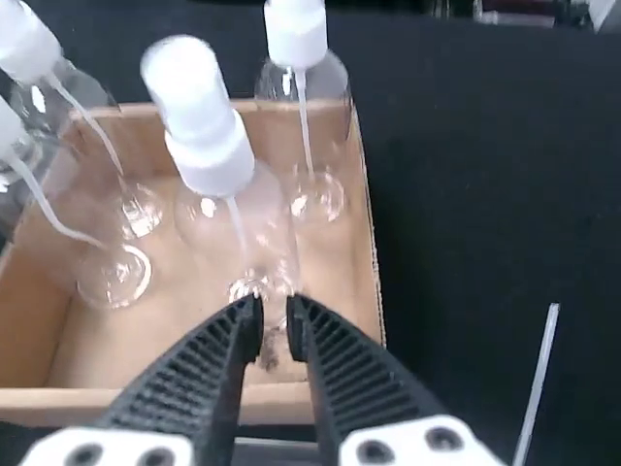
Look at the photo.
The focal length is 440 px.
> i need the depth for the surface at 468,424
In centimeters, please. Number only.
19.2
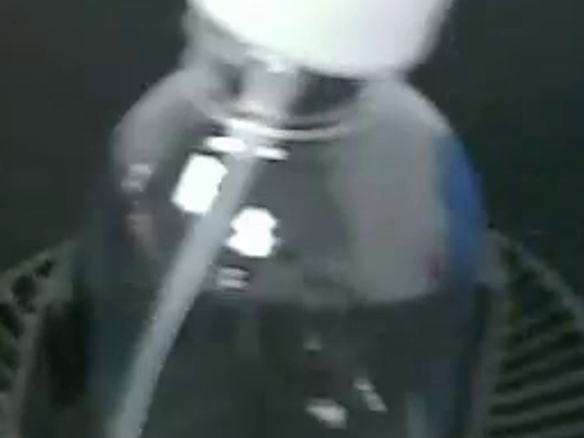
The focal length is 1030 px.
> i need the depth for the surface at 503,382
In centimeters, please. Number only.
10.3
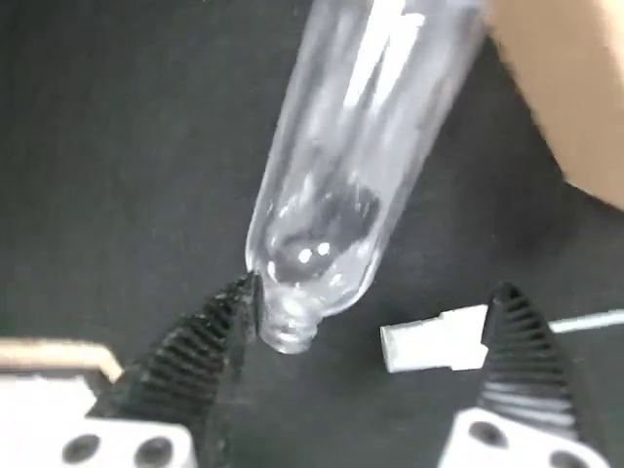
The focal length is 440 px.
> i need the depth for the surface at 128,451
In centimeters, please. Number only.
7.1
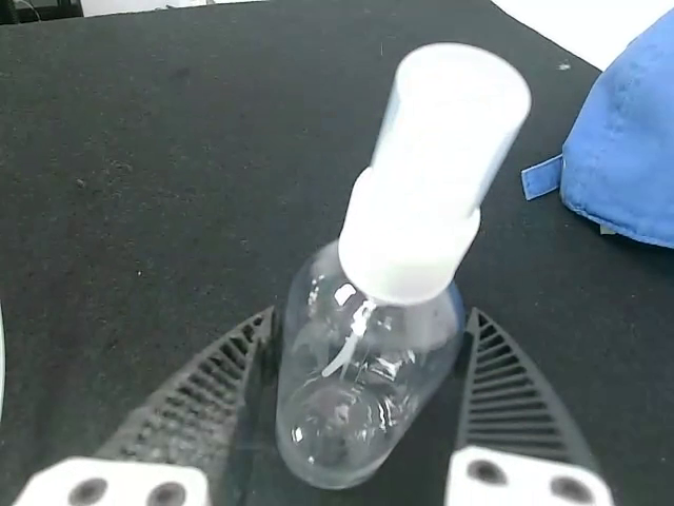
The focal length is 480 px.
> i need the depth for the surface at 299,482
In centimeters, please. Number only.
16.0
